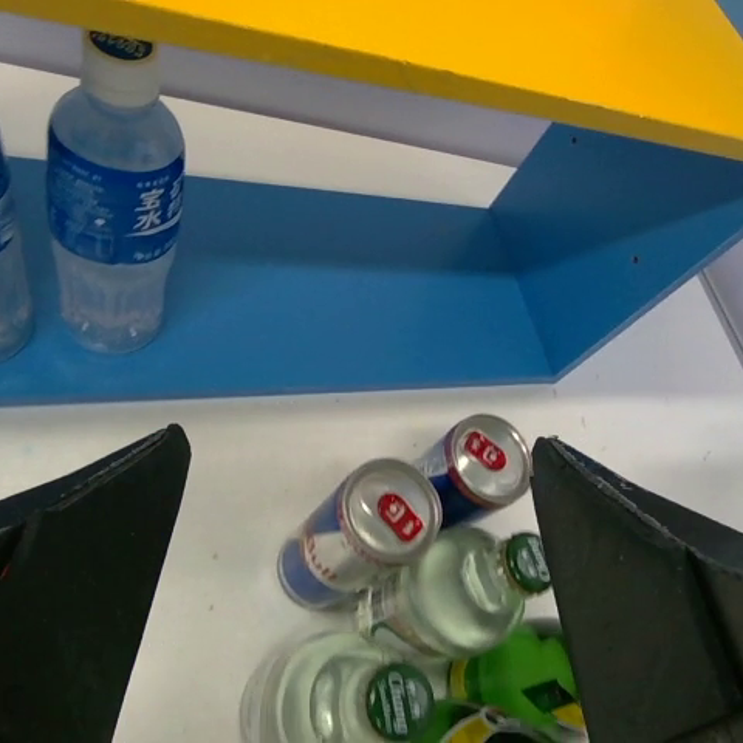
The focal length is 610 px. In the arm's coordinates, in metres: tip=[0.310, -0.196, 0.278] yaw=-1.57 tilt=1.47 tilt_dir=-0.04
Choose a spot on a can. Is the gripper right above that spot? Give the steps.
Can: pixel (378, 522)
Spot straight below the gripper: (192, 631)
Offset right in the picture ≈ 0.060 m
Offset up in the picture ≈ 0.033 m
Picture right, in the arm's axes = (cos(yaw), sin(yaw)) = (cos(-1.57), sin(-1.57)) = (0.001, -1.000)
Picture up, in the arm's axes = (-sin(yaw), cos(yaw)) = (1.000, 0.001)
Move = offset right × picture right + offset up × picture up = 0.060 × (0.001, -1.000) + 0.033 × (1.000, 0.001) = (0.033, -0.060) m
Goal = tip + move = (0.310, -0.196) + (0.033, -0.060) = (0.343, -0.256) m
Length of the move = √(0.033² + (-0.060)²) = 0.068 m
Lined up (within 0.02 m)? 0.068 ≥ 0.02, so no
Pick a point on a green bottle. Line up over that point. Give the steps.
Green bottle: pixel (523, 677)
Spot straight below the gripper: (192, 631)
Offset right in the picture ≈ 0.163 m
Offset up in the picture ≈ -0.023 m
Picture right, in the arm's axes = (cos(yaw), sin(yaw)) = (cos(-1.57), sin(-1.57)) = (0.001, -1.000)
Picture up, in the arm's axes = (-sin(yaw), cos(yaw)) = (1.000, 0.001)
Move = offset right × picture right + offset up × picture up = 0.163 × (0.001, -1.000) + (-0.023) × (1.000, 0.001) = (-0.023, -0.163) m
Goal = tip + move = (0.310, -0.196) + (-0.023, -0.163) = (0.287, -0.359) m
Length of the move = √((-0.023)² + (-0.163)²) = 0.165 m
Already lined up (within 0.02 m)? 0.165 ≥ 0.02, so no
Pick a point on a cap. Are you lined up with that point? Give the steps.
Cap: pixel (121, 70)
Spot straight below the gripper: (192, 631)
Offset right in the picture ≈ -0.094 m
Offset up in the picture ≈ 0.170 m
Picture right, in the arm's axes = (cos(yaw), sin(yaw)) = (cos(-1.57), sin(-1.57)) = (0.001, -1.000)
Picture up, in the arm's axes = (-sin(yaw), cos(yaw)) = (1.000, 0.001)
Move = offset right × picture right + offset up × picture up = -0.094 × (0.001, -1.000) + 0.170 × (1.000, 0.001) = (0.170, 0.094) m
Goal = tip + move = (0.310, -0.196) + (0.170, 0.094) = (0.480, -0.102) m
Length of the move = √(0.170² + 0.094²) = 0.194 m
Lined up (within 0.02 m)? 0.194 ≥ 0.02, so no
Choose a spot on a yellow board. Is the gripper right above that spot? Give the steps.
Yellow board: pixel (657, 70)
Spot straight below the gripper: (192, 631)
Offset right in the picture ≈ 0.144 m
Offset up in the picture ≈ 0.232 m
Picture right, in the arm's axes = (cos(yaw), sin(yaw)) = (cos(-1.57), sin(-1.57)) = (0.001, -1.000)
Picture up, in the arm's axes = (-sin(yaw), cos(yaw)) = (1.000, 0.001)
Move = offset right × picture right + offset up × picture up = 0.144 × (0.001, -1.000) + 0.232 × (1.000, 0.001) = (0.232, -0.144) m
Goal = tip + move = (0.310, -0.196) + (0.232, -0.144) = (0.542, -0.340) m
Length of the move = √(0.232² + (-0.144)²) = 0.273 m
Lined up (within 0.02 m)? 0.273 ≥ 0.02, so no
